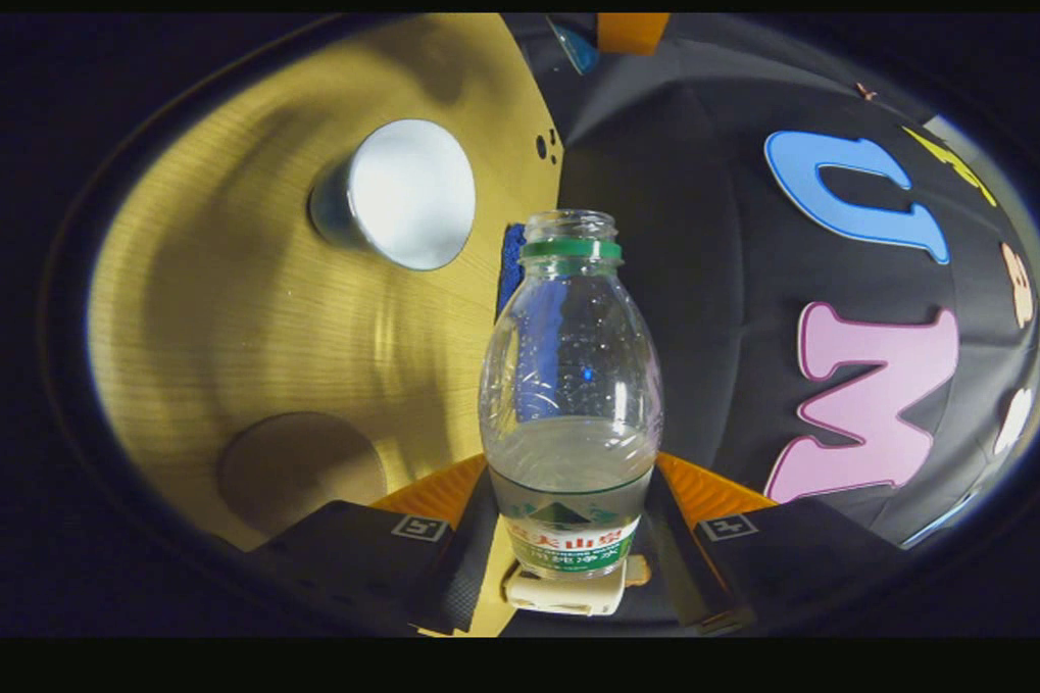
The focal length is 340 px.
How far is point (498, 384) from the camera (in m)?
0.106
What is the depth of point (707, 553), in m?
0.067
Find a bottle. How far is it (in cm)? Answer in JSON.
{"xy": [573, 373], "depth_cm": 9.9}
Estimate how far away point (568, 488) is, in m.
0.101
